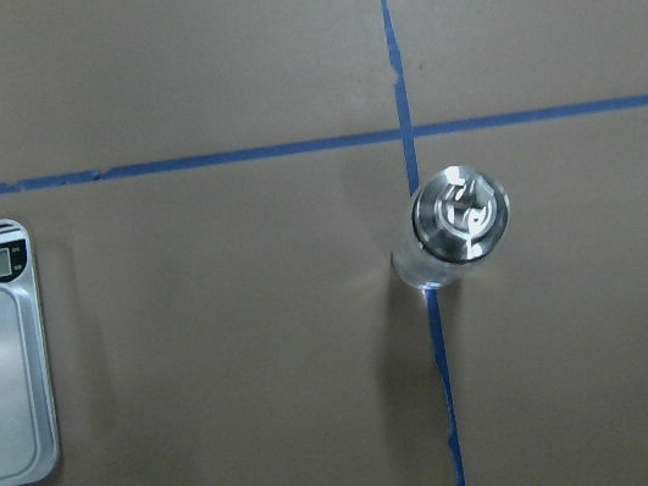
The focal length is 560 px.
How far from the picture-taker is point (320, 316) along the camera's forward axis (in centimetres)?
46.5

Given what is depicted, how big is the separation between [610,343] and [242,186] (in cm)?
33.2

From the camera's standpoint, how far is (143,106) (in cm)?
49.6

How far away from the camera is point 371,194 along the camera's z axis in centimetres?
47.7

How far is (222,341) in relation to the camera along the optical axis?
0.47m

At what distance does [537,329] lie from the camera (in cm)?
45.6

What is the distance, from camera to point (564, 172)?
472mm

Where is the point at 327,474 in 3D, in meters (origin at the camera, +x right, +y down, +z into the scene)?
(0.003, 0.182, 0.449)

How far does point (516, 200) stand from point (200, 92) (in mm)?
288

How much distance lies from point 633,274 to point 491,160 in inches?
5.94

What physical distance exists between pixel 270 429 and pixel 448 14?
387mm

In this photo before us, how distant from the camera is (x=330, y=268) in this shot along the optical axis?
18.51 inches

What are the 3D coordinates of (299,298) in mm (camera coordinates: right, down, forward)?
(-20, 46, 468)

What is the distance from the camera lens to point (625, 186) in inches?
18.44

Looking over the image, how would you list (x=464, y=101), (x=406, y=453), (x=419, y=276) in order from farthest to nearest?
(x=464, y=101), (x=406, y=453), (x=419, y=276)

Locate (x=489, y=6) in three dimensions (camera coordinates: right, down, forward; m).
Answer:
(0.149, -0.212, 0.494)

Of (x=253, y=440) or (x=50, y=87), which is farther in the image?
(x=50, y=87)

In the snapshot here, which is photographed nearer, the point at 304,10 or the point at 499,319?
the point at 499,319

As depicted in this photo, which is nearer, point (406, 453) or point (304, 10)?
point (406, 453)

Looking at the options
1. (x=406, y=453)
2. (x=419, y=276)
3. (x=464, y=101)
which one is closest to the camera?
(x=419, y=276)

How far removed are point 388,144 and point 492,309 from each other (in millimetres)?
164

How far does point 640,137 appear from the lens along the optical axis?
473 mm

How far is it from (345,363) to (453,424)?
0.10m
